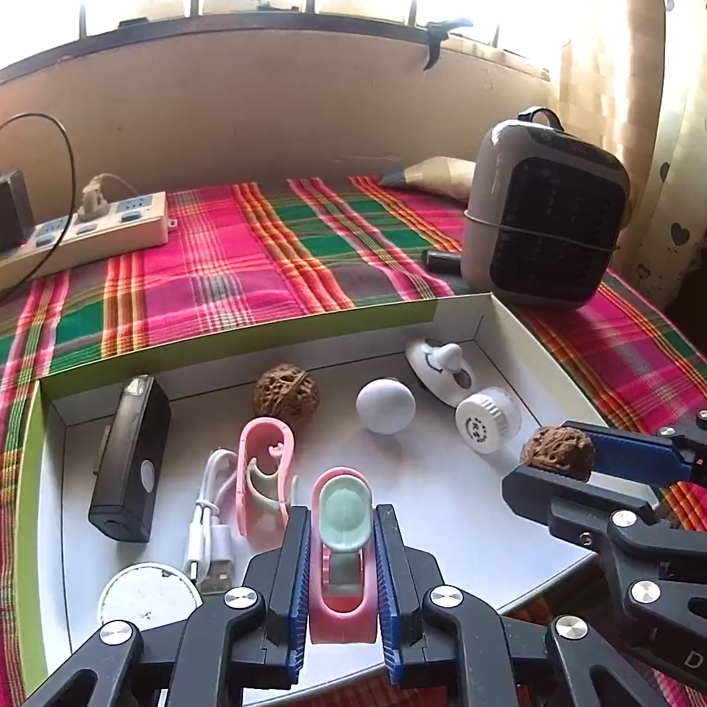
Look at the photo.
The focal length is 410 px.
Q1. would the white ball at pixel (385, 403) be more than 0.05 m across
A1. Nope

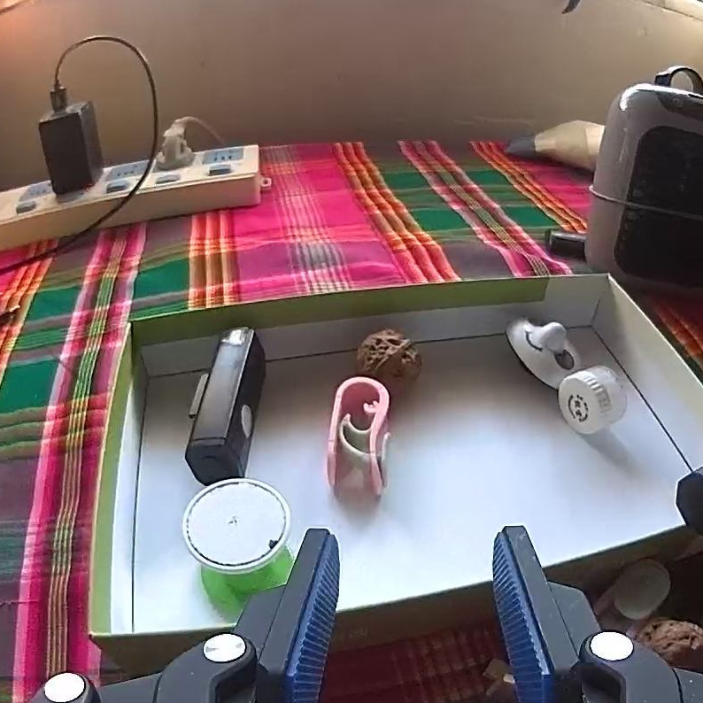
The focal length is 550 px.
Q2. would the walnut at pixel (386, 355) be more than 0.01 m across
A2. Yep

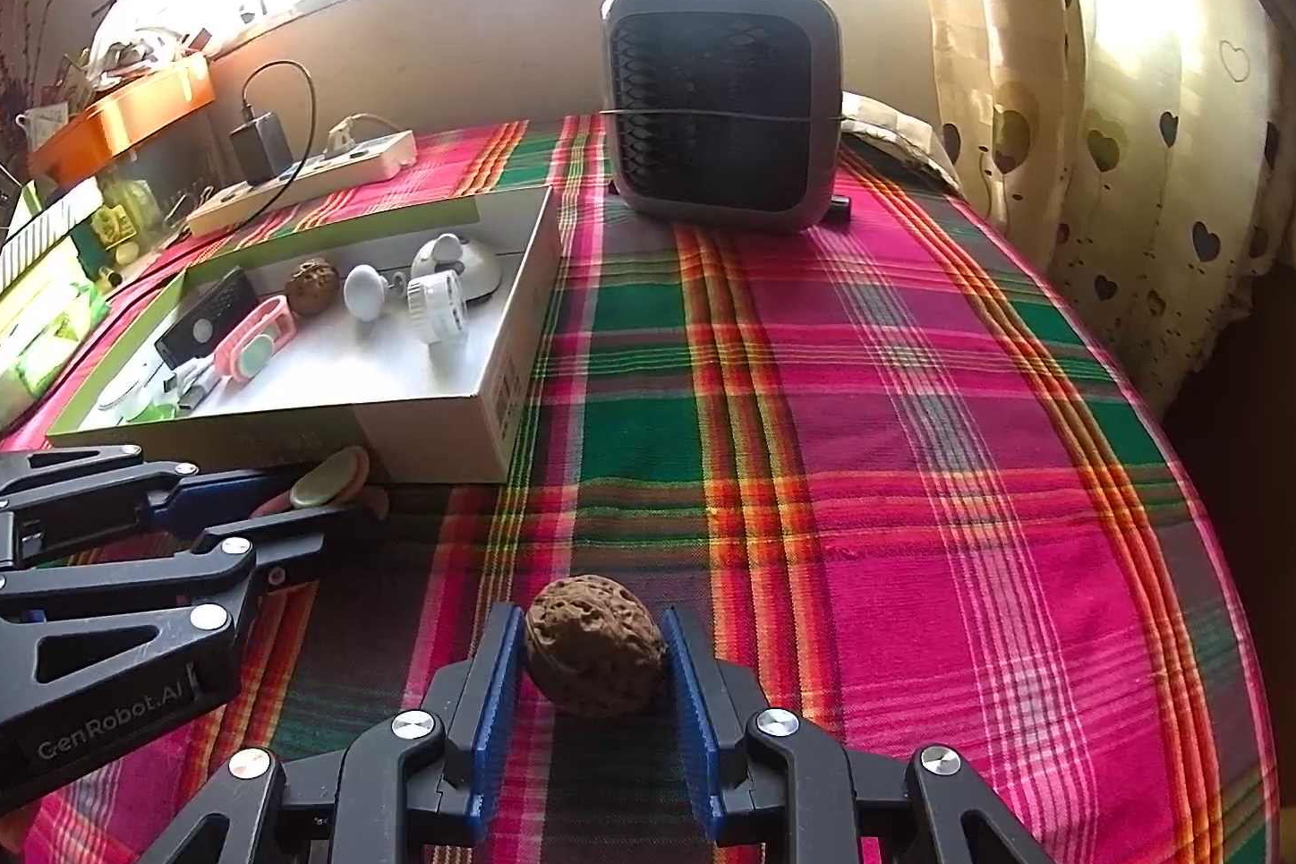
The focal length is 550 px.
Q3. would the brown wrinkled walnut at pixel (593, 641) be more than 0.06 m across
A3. Nope

